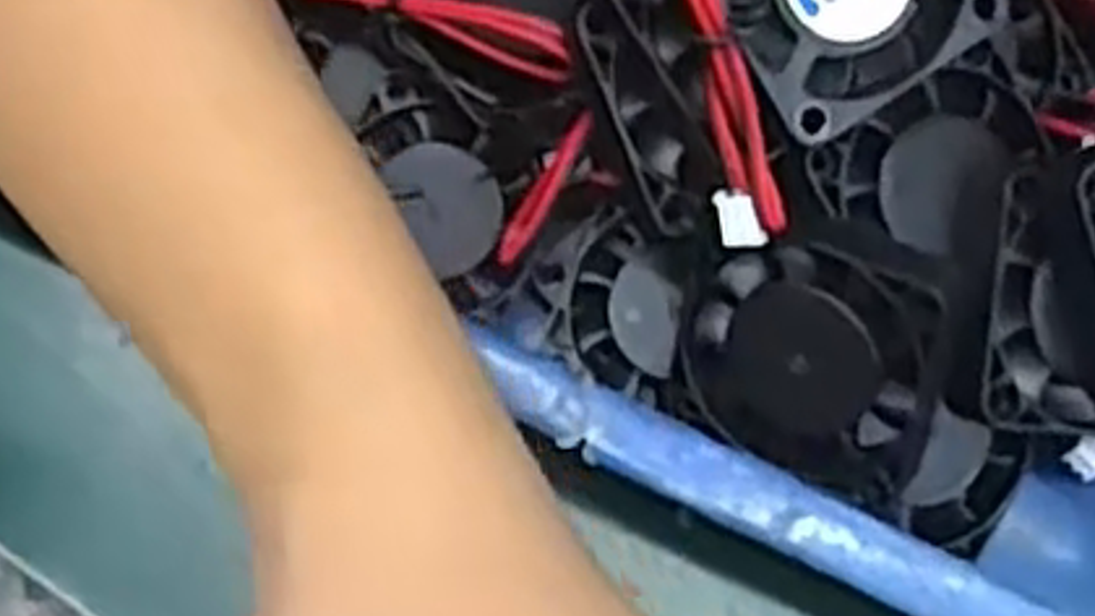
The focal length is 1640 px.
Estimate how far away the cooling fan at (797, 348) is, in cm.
24.9
